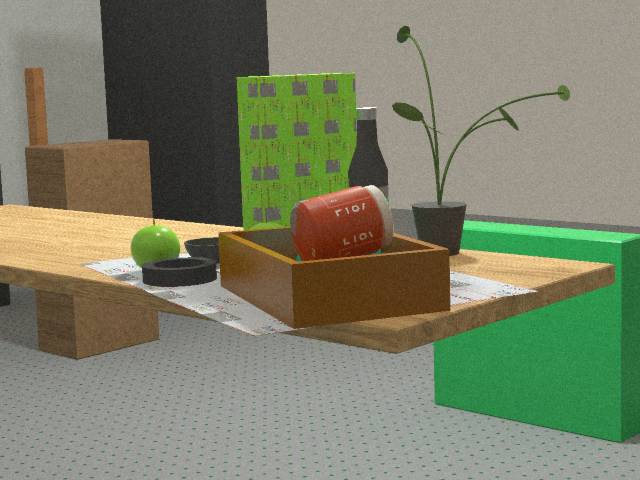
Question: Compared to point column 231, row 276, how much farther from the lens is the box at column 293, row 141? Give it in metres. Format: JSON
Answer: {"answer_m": 0.26}

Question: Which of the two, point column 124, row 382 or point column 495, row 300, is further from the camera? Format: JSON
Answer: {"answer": "point column 124, row 382"}

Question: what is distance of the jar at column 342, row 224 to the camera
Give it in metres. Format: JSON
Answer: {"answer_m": 1.44}

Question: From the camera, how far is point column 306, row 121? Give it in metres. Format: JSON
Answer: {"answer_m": 1.85}

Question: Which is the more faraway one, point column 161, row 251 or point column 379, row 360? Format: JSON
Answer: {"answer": "point column 379, row 360"}

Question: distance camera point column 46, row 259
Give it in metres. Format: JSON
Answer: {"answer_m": 1.91}

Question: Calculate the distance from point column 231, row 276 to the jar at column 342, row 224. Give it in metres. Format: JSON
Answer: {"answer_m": 0.21}

